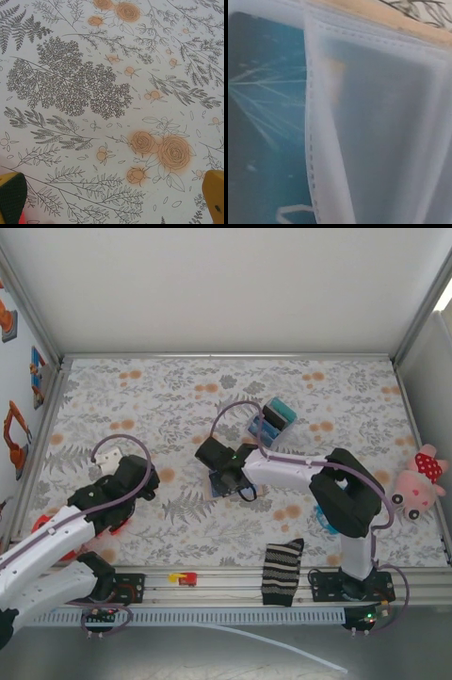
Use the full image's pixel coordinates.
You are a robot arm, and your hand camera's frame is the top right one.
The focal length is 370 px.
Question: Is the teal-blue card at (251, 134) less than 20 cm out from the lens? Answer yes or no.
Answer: yes

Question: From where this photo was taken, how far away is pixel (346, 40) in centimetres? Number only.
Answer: 9.8

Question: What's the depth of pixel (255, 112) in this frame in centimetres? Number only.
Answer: 9.8

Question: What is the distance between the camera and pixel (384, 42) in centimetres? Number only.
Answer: 9.9

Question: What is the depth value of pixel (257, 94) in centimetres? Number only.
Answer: 9.8

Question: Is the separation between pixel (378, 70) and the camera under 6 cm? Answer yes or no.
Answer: no

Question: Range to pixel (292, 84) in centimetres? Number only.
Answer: 9.7

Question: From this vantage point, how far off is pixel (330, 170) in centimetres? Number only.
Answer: 9.8

